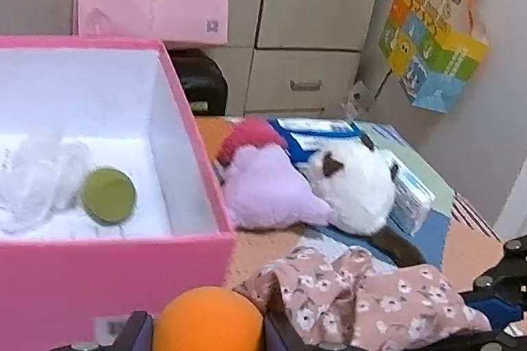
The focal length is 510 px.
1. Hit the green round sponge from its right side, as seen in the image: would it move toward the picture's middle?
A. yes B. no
B
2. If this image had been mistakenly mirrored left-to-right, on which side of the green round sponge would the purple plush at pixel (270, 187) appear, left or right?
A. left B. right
A
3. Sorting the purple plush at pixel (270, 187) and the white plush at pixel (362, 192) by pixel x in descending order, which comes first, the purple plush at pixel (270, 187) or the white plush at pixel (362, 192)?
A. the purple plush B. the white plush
B
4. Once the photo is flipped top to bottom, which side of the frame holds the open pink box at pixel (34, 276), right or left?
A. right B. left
B
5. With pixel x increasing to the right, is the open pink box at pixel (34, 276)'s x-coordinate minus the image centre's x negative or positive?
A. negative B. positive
A
